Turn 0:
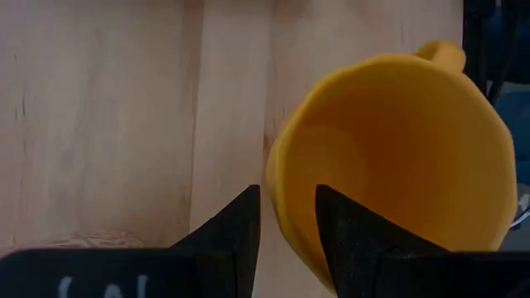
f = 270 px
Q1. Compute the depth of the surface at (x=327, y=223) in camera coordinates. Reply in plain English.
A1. I'd estimate 89 millimeters.

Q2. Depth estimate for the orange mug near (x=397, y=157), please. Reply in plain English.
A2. Looks like 143 millimeters.

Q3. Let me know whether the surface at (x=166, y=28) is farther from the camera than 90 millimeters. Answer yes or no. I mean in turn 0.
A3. yes

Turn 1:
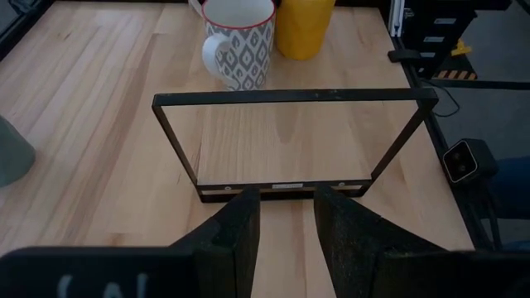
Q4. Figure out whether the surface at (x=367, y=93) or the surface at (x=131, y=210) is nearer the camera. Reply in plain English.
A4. I'd say the surface at (x=367, y=93).

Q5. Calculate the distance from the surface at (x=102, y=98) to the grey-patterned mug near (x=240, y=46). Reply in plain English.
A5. Around 269 millimeters, point to point.

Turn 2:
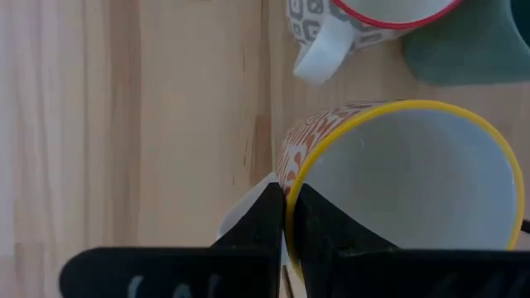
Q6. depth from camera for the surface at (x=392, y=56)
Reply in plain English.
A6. It's roughly 226 millimeters from the lens.

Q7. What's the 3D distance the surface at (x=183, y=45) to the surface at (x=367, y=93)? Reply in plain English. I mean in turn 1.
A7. Roughly 425 millimeters.

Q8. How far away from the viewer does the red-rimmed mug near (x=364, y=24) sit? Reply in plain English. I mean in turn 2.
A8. 119 millimeters, roughly.

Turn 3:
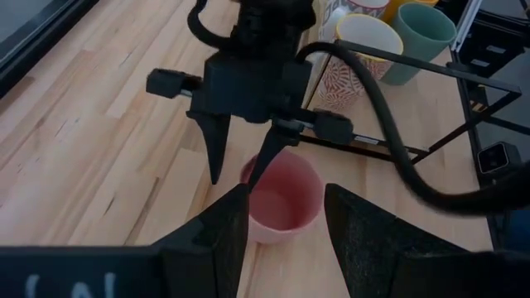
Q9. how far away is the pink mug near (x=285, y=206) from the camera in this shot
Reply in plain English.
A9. Depth: 335 millimeters.

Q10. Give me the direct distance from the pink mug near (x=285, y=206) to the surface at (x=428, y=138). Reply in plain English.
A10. Around 304 millimeters.

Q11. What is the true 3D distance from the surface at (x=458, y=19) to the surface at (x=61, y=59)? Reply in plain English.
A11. About 834 millimeters.

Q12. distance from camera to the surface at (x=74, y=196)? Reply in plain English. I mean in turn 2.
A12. The camera is 257 millimeters from the surface at (x=74, y=196).

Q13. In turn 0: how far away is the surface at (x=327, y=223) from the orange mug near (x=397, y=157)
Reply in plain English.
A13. roughly 76 millimeters

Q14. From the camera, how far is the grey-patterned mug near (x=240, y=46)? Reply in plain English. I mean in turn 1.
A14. That's 301 millimeters.

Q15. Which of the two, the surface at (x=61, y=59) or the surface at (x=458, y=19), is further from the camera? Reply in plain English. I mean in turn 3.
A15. the surface at (x=458, y=19)

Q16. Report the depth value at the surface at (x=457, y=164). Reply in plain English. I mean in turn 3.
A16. I'd say 450 millimeters.

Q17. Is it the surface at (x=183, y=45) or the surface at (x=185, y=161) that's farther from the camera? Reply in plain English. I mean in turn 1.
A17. The surface at (x=183, y=45) is further.

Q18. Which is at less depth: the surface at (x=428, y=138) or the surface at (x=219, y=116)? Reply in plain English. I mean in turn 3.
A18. The surface at (x=219, y=116) is in front.

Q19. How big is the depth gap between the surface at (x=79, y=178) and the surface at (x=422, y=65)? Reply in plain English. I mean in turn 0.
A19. That's about 72 millimeters.

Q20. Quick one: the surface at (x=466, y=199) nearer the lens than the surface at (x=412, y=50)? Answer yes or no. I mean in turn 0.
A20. yes

